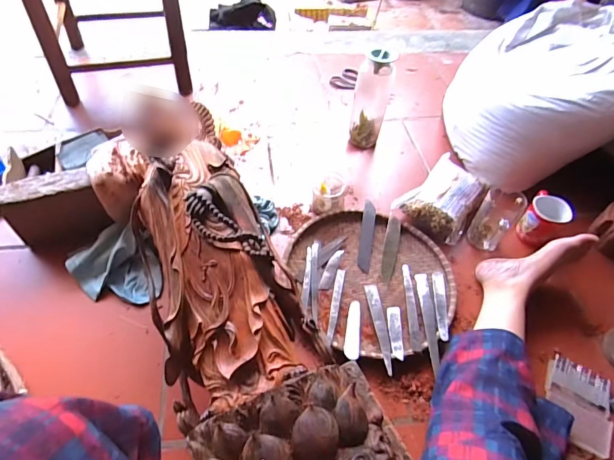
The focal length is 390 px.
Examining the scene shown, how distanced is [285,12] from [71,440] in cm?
180.3

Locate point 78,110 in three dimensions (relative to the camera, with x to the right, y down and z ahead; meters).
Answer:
(-0.682, -0.356, 1.136)

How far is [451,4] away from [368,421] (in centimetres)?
223.9

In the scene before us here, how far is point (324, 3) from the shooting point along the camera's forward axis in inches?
74.08

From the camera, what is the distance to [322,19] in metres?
1.779

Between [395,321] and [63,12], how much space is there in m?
1.371

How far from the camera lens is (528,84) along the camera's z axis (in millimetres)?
1006

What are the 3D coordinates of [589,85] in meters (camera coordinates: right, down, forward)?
(0.622, -0.319, 0.902)

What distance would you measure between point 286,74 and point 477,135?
0.642 meters

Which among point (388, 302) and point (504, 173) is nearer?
point (388, 302)

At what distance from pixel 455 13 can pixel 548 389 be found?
1.894 m

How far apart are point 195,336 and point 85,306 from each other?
34.4 centimetres

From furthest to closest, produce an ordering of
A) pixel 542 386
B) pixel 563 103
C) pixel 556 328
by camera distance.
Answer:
pixel 563 103
pixel 556 328
pixel 542 386

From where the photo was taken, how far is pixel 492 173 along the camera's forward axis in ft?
3.580

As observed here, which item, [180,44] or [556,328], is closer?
[556,328]

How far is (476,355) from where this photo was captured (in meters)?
0.652

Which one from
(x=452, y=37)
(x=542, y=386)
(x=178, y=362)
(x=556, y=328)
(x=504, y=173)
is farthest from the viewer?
(x=452, y=37)

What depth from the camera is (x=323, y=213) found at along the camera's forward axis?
0.884m

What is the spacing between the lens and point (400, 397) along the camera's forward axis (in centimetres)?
67.5

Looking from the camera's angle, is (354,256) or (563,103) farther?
(563,103)

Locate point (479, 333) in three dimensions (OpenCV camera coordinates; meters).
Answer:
(0.297, 0.180, 0.696)

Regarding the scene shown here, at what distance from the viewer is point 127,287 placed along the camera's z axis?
0.750m

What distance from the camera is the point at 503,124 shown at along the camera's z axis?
3.465 ft
